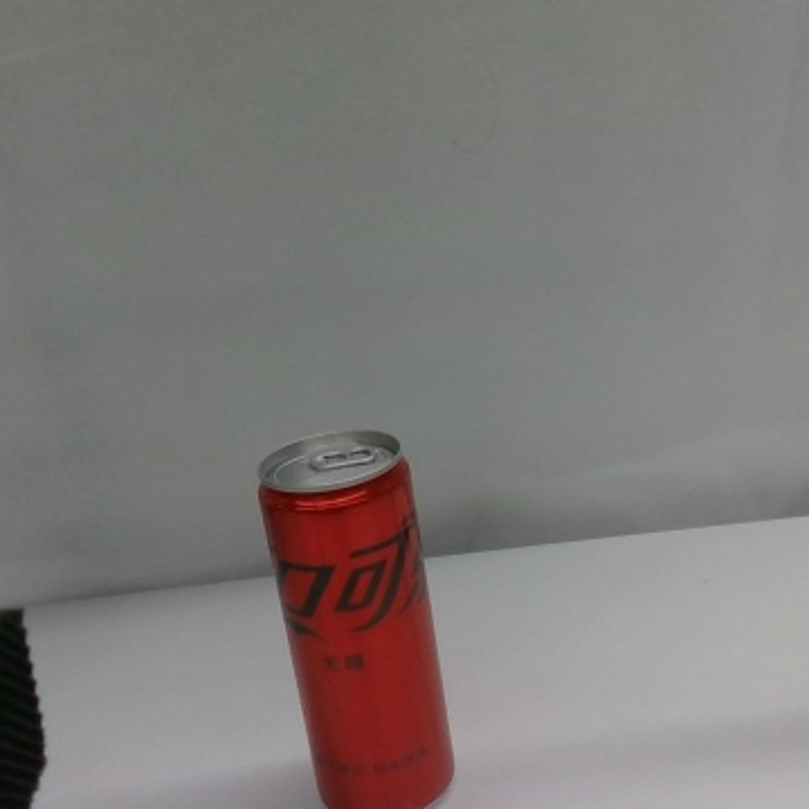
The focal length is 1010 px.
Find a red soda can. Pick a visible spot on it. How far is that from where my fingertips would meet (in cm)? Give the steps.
Where the fingertips would meet: pixel (469, 684), depth ≈ 11.9 cm
Red soda can: pixel (335, 493), depth ≈ 34.8 cm
Forward = object depth − fingertip depth = 34.8 − 11.9 = 22.9 cm
Right of the fingertips ≈ -3.2 cm
Down from the fingertips ≈ -0.3 cm
Total distance = √(forward² + right² + down²) = √(22.9² + (-3.2)² + (-0.3)²) = 23.1 cm
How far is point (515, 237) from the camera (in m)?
0.57
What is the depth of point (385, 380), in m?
0.60
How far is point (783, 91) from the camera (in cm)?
55.9
